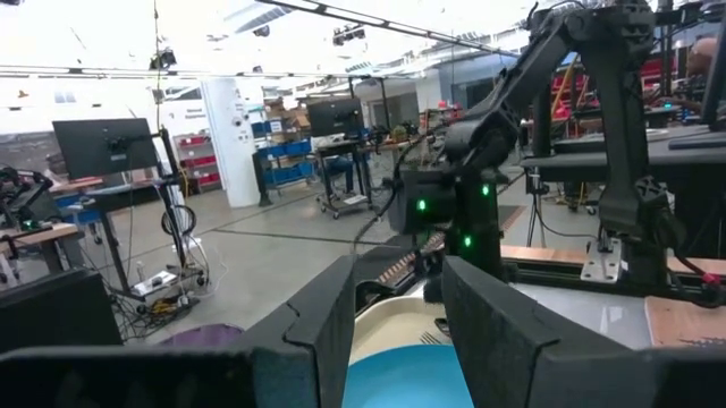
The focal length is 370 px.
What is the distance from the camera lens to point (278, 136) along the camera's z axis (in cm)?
579.2

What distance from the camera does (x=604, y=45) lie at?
1.522 ft

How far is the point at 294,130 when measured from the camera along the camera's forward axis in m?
5.725

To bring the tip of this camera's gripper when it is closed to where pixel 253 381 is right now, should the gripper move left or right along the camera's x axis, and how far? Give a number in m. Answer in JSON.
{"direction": "left", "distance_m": 0.021}

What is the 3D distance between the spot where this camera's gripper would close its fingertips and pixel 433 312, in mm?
511

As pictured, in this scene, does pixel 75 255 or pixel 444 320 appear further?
pixel 75 255

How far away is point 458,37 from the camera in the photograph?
505.5 centimetres

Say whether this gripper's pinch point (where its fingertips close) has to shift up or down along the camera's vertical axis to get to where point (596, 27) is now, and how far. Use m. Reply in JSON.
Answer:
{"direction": "up", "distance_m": 0.245}

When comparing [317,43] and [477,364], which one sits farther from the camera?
[317,43]

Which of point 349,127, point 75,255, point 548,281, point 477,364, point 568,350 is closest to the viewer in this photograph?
point 568,350

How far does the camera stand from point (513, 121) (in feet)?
1.534

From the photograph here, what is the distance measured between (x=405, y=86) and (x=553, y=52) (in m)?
5.315

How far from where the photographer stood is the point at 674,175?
0.776 metres

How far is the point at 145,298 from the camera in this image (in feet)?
10.551

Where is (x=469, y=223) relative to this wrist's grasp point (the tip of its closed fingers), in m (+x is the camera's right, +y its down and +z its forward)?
(0.117, 0.002, 0.344)

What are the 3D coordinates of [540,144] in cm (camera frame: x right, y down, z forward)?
(47.8, -17.2, 100.4)

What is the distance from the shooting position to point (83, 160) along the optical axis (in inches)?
102.90

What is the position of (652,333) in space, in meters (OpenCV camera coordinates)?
(0.359, 0.159, 0.455)

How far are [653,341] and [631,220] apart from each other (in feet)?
0.550

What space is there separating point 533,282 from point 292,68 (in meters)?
5.668

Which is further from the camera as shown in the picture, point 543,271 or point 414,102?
point 414,102

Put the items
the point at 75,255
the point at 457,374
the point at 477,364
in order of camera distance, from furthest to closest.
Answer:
the point at 75,255
the point at 457,374
the point at 477,364

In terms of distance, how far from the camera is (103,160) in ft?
8.964

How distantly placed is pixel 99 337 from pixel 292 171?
3.811m

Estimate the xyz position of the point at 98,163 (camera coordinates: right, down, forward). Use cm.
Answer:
(-199.4, -32.1, 270.3)

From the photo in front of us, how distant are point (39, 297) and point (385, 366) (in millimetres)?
2480

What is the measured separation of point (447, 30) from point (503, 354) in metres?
5.645
